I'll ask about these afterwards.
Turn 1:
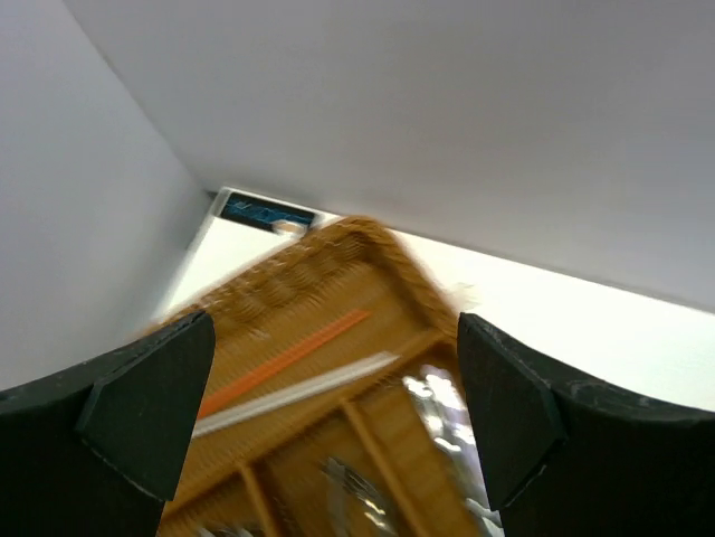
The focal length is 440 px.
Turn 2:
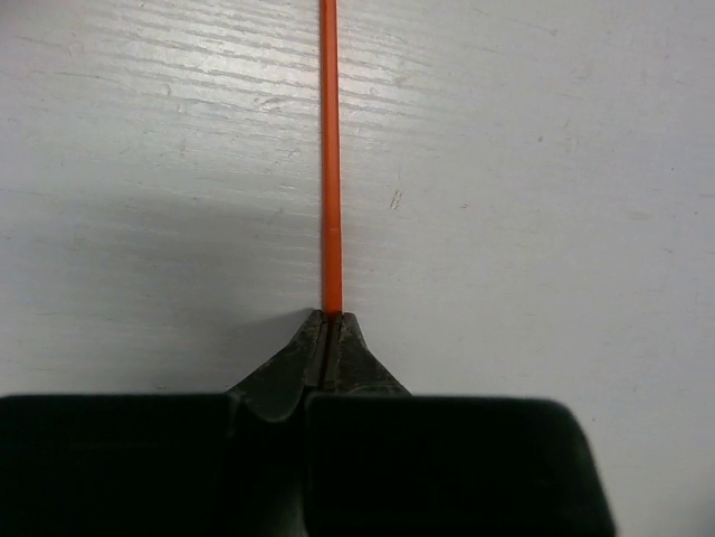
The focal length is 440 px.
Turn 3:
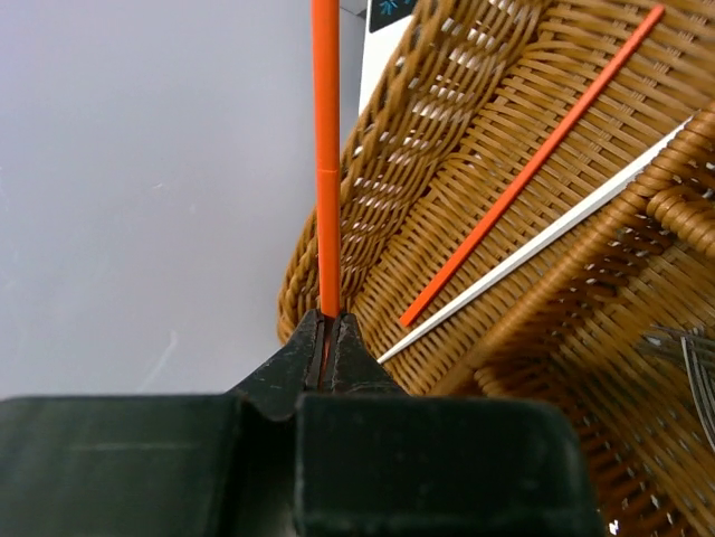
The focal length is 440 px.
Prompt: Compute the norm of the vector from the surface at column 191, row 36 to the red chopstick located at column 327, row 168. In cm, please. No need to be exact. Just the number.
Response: 24

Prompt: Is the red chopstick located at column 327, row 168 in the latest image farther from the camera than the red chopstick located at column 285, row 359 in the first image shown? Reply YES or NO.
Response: NO

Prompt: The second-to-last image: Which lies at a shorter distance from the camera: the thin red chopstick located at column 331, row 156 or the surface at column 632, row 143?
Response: thin red chopstick located at column 331, row 156

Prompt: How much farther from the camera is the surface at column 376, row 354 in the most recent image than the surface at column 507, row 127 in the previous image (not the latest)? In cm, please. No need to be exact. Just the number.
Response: 13

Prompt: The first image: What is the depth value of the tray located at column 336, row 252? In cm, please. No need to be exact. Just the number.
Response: 39

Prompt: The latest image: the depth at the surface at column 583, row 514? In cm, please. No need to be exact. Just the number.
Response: 3

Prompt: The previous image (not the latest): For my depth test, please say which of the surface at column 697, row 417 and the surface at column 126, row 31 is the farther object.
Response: surface at column 697, row 417

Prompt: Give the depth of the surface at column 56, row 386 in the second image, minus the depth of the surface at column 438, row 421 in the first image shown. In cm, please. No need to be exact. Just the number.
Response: -21

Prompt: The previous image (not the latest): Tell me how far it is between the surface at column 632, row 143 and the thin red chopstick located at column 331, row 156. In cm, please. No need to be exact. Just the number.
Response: 11

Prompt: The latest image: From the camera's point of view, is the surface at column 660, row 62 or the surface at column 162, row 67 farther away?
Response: surface at column 162, row 67

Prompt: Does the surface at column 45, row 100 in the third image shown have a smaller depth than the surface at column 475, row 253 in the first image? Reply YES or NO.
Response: YES

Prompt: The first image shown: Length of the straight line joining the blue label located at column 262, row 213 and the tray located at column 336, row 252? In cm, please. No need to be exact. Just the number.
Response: 11

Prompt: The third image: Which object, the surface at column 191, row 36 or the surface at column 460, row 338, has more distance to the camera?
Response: surface at column 191, row 36

